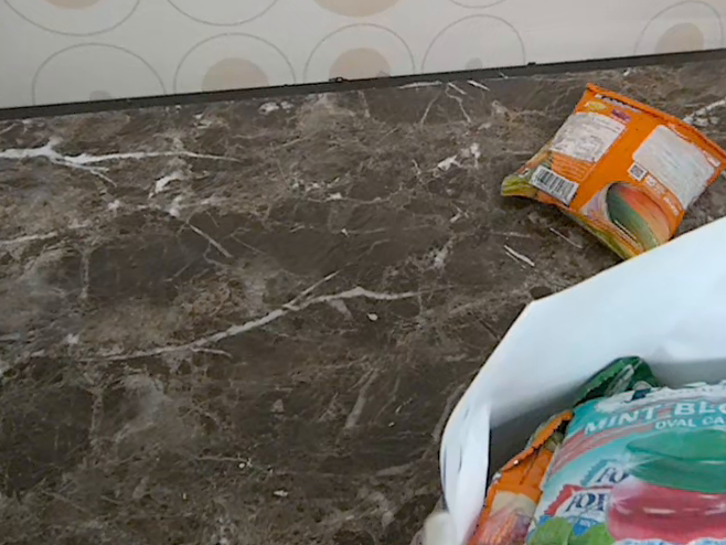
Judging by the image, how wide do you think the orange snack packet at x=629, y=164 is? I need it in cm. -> 11.6
